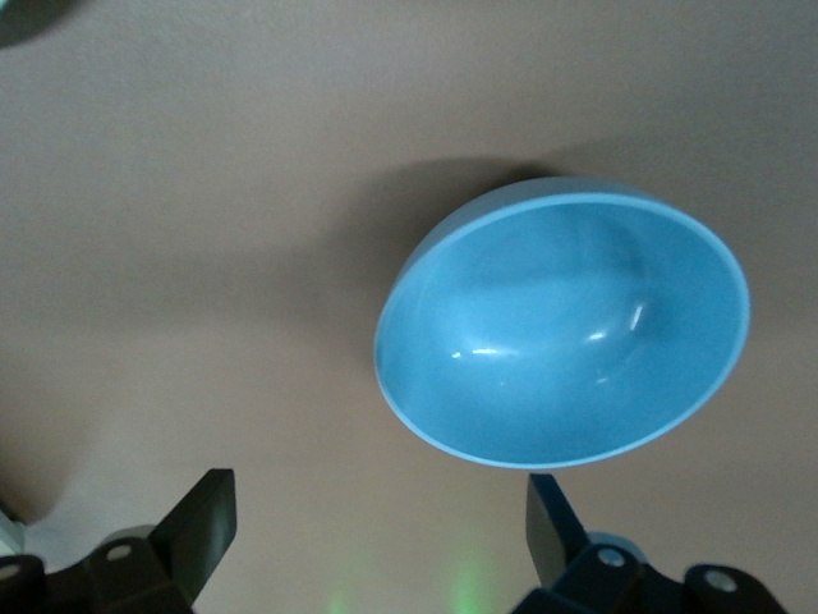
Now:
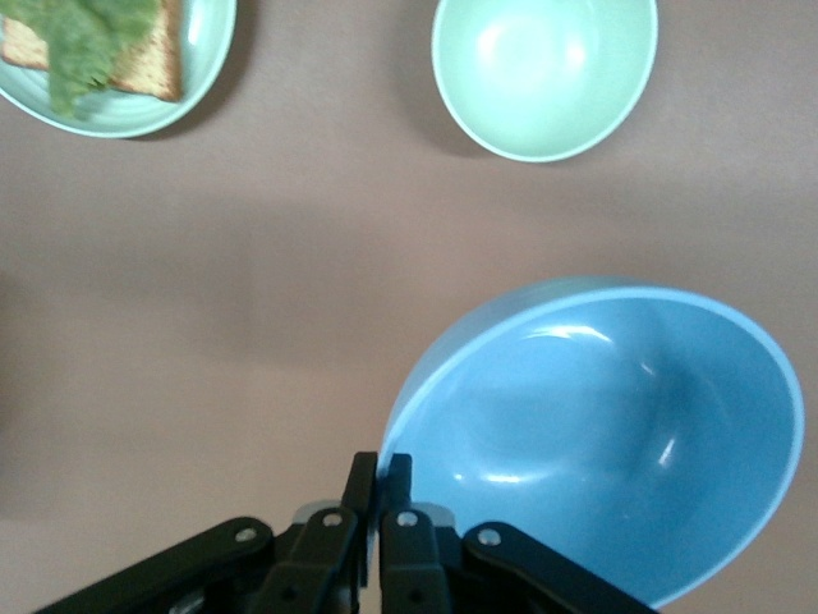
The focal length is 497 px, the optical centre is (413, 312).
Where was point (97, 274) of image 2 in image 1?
[71, 305]
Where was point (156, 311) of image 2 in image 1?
[181, 338]
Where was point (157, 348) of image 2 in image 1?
[205, 384]
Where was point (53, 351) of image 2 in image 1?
[69, 411]
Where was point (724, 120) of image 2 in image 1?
out of view
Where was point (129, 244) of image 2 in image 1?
[95, 251]
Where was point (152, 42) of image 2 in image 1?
out of view
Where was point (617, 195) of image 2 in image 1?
out of view
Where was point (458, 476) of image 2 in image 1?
moved
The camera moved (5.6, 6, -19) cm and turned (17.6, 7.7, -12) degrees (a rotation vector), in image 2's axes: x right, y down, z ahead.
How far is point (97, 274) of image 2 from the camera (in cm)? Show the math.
Same point in image 1: (71, 305)
Lens distortion: small
Without the rotation = (71, 305) rotated by (-17.6, -7.7, 12) degrees = (-54, 378)
Disparity in x = -54 - 97 = -151 px
Pixels from centre = -54 - 413 = -467 px
Depth = (focal length × move right - pixels from centre × move ahead) / disparity = (497 × 5.6 - (-467) × (-19)) / (-151) = (2783.2 - 8873) / (-151) = -6089.8 / (-151) = 40.3 cm
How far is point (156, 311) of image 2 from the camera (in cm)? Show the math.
Same point in image 1: (181, 338)
Lens distortion: small
Without the rotation = (181, 338) rotated by (-17.6, -7.7, 12) degrees = (61, 441)
Disparity in y = 441 - 311 = 130 px
Pixels from centre = 441 - 312 = 129 px
Depth = (focal length × move down - pixels from centre × move ahead) / disparity = (497 × 6 - 129 × (-19)) / 130 = (2982 - (-2451)) / 130 = 5433 / 130 = 41.8 cm
